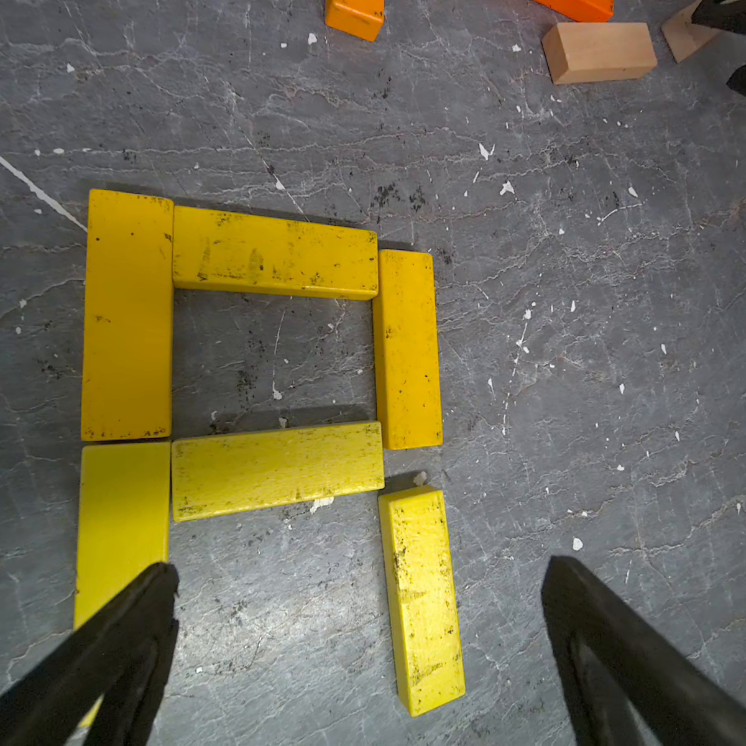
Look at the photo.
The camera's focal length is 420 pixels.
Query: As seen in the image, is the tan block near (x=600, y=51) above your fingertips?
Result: Yes.
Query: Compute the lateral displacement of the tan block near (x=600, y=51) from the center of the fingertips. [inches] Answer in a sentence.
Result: To line the gripper up with the tan block near (x=600, y=51), it needs to move 6.2 inches to the right.
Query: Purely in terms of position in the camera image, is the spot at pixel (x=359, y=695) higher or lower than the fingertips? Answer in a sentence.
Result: In the camera image, the spot at pixel (x=359, y=695) appears lower than the fingertips.
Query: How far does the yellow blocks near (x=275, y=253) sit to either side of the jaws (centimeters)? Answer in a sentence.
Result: Laterally, the yellow blocks near (x=275, y=253) lies away from the gripper tips by 3.8 centimeters to the left.
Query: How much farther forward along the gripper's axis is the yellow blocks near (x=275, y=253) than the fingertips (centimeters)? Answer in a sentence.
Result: The axial distance from the jaws to the yellow blocks near (x=275, y=253) is 12.0 centimeters.
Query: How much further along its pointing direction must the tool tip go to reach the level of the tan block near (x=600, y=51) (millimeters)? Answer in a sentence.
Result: The forward offset of the tan block near (x=600, y=51) from the gripper's fingertips along the gripper's pointing direction is 266 millimeters.
